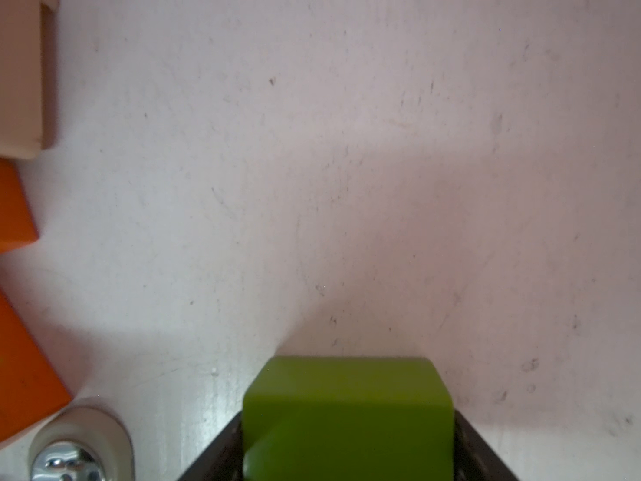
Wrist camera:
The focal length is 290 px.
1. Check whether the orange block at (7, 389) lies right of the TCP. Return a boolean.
false
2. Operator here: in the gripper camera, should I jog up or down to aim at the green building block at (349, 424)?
up
